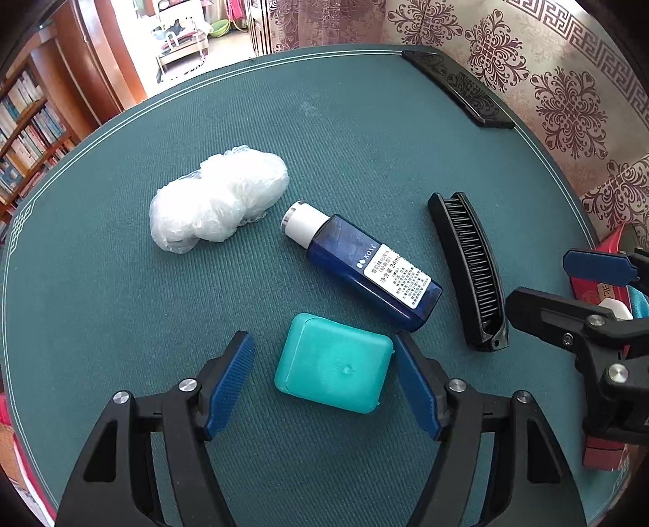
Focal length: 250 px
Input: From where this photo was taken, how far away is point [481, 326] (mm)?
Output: 114 millimeters
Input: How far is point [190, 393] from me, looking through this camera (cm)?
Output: 6.8 centimeters
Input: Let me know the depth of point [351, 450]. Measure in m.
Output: 0.106 meters
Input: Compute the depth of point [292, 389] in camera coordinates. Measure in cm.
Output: 10.3 centimeters
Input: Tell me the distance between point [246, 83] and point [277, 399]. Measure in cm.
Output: 27.7 centimeters
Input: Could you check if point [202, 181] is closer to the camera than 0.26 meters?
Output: Yes
